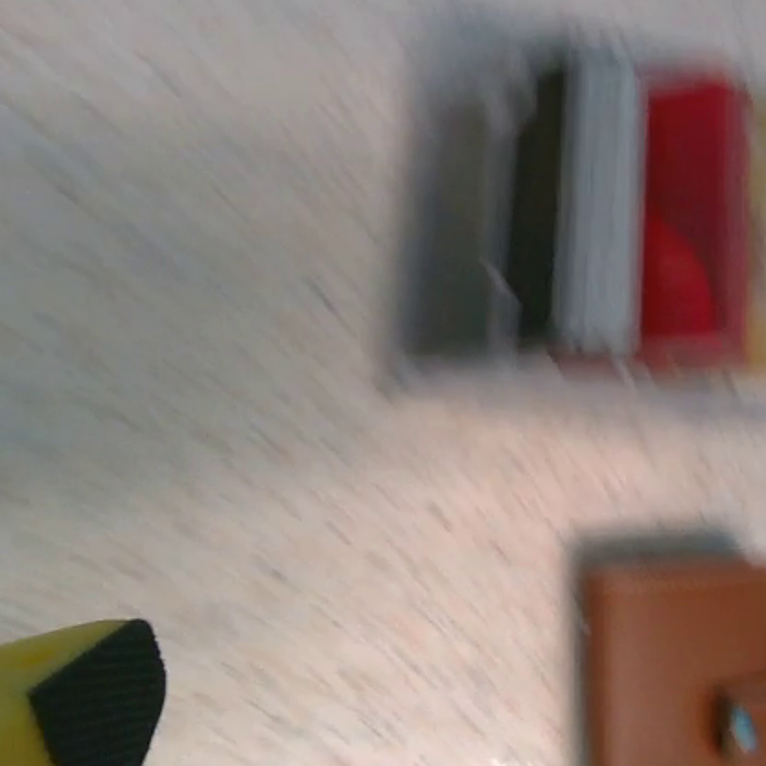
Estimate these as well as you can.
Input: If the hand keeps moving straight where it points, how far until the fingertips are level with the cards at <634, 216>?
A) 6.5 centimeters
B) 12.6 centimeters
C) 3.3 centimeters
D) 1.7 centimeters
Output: B
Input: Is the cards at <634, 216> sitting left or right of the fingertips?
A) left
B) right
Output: B
